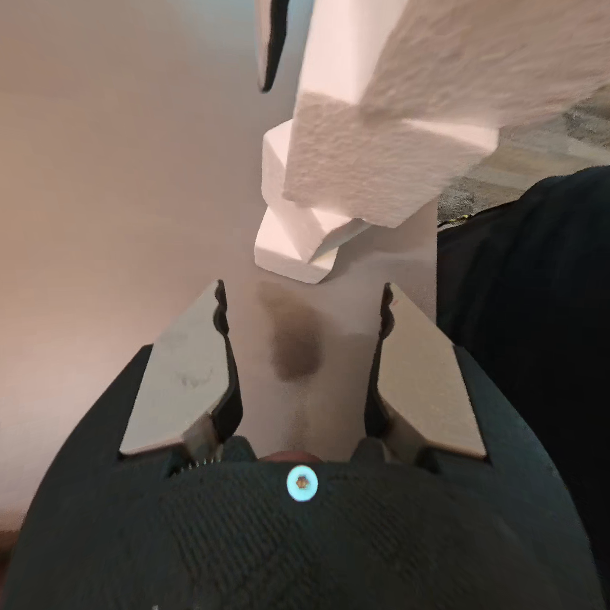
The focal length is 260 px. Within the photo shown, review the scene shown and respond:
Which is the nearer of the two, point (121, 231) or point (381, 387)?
point (381, 387)

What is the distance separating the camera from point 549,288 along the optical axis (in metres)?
0.182

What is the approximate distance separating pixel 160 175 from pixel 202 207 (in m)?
0.037

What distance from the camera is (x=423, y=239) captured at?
226 millimetres

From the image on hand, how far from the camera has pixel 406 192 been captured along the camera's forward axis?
8.2 centimetres

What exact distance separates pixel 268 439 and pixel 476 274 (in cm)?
22.4

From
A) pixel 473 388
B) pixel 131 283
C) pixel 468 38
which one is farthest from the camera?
pixel 131 283

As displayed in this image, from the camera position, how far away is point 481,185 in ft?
4.134

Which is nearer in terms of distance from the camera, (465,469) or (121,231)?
(465,469)

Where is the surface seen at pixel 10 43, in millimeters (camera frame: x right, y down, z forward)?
(-207, -184, 180)

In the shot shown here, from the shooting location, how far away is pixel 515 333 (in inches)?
7.54

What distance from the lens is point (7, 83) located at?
176 mm

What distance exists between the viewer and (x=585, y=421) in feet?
0.497

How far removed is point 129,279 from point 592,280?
1.001 ft

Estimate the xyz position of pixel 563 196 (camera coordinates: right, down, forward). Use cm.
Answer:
(21.5, -9.0, 21.3)

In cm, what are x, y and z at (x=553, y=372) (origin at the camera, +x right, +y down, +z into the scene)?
(16.3, 4.4, 16.7)

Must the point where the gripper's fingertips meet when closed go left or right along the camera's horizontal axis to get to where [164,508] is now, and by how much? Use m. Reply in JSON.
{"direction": "left", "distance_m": 0.025}

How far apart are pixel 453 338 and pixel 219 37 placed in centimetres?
32.1

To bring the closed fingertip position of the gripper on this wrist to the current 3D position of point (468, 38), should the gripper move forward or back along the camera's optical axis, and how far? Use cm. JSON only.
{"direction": "back", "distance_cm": 11.1}

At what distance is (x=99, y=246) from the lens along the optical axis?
0.578 ft

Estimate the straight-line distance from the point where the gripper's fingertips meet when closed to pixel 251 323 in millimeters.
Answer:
61

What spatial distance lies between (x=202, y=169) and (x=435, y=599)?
0.779 ft

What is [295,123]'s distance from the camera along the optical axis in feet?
0.211

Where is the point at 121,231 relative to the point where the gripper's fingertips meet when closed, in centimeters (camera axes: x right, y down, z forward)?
(-12.9, -3.7, 2.8)

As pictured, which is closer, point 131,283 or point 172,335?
point 172,335

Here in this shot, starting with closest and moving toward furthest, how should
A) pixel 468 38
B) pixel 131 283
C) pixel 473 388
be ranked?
pixel 468 38 < pixel 473 388 < pixel 131 283

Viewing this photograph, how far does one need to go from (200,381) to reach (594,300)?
0.228 metres
